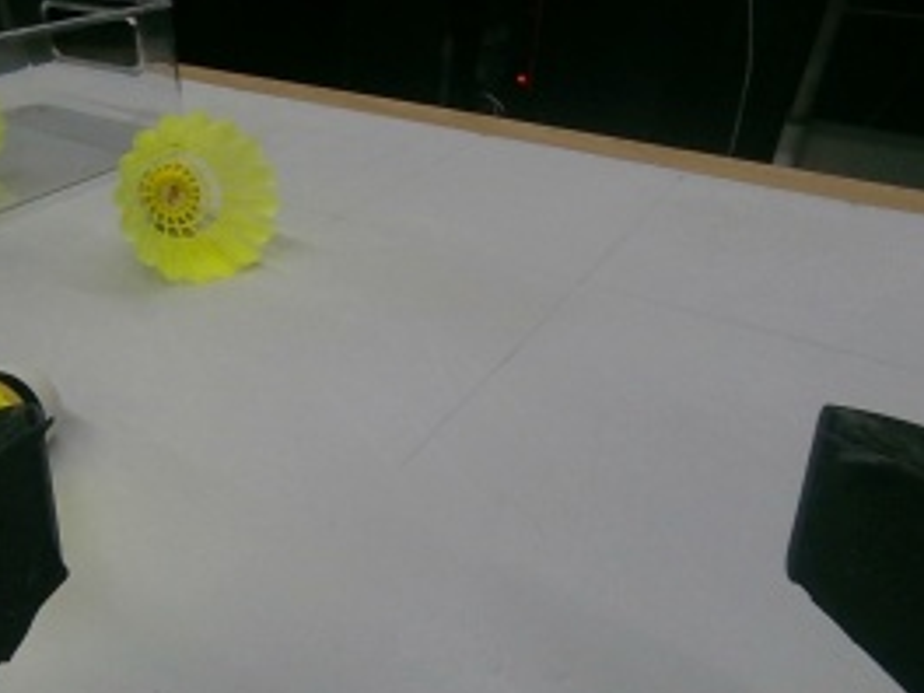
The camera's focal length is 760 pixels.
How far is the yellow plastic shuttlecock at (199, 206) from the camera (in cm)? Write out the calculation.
Actual size: about 6.2 cm
Edges: (173, 118), (220, 276)
Apparent size = sqrt((220 - 173)^2 + (276 - 118)^2) = 165 px
Depth = focal length * actual size / apparent size = 760 * 6.2 / 165 = 28.6 cm
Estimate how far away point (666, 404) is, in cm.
24.1
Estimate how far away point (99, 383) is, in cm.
25.0
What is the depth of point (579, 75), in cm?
170.0
